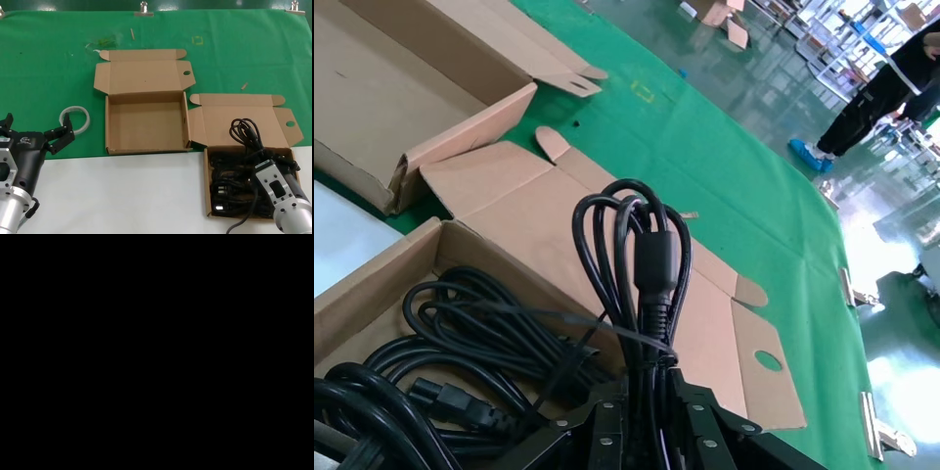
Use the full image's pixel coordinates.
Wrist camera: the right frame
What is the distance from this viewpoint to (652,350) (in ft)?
0.462

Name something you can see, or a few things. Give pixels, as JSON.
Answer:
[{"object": "looped black cord", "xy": [641, 255]}]

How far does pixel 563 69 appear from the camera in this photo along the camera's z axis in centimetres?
49.7

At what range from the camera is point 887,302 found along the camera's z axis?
2.689 meters

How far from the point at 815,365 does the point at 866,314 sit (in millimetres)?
2417

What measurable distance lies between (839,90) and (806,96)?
1.709 m

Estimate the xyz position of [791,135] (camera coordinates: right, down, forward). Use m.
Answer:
(1.519, -0.957, 3.584)

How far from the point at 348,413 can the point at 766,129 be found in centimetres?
357.4

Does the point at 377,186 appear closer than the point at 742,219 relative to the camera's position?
Yes

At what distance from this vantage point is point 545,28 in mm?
553

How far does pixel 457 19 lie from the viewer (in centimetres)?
36.4

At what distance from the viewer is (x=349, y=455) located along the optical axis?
157 millimetres

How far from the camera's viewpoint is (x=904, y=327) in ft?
8.549

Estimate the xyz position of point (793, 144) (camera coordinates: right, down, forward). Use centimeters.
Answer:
(149.6, -85.0, 348.7)

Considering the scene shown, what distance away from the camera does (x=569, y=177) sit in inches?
15.18

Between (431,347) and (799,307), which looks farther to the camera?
(799,307)

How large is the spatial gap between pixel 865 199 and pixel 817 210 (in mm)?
3647

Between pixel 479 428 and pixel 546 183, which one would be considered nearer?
pixel 479 428
